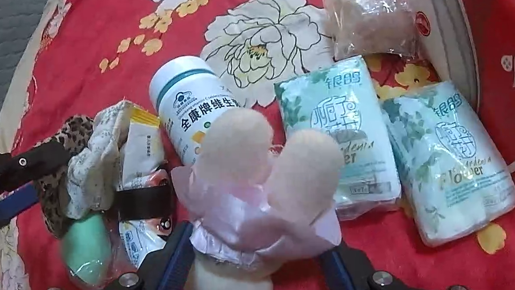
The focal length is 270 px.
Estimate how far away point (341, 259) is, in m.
0.090
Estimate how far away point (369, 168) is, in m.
0.115
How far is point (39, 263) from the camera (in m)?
0.211
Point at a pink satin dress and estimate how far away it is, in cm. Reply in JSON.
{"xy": [261, 200], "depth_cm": 9.3}
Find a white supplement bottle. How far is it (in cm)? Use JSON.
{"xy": [189, 106], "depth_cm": 14.7}
